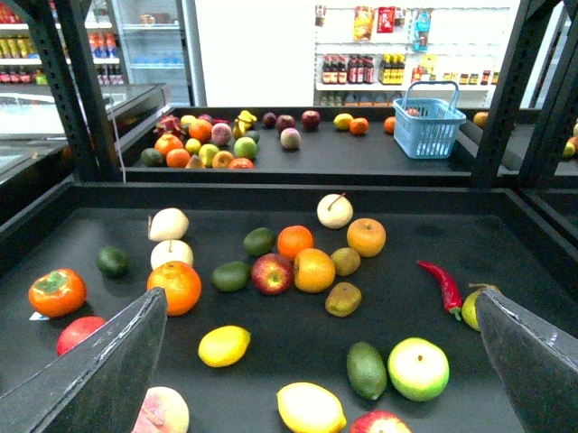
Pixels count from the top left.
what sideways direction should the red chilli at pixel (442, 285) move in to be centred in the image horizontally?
left
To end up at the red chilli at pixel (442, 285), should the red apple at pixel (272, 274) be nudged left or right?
right
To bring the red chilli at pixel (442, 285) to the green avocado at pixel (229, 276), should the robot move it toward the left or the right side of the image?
left
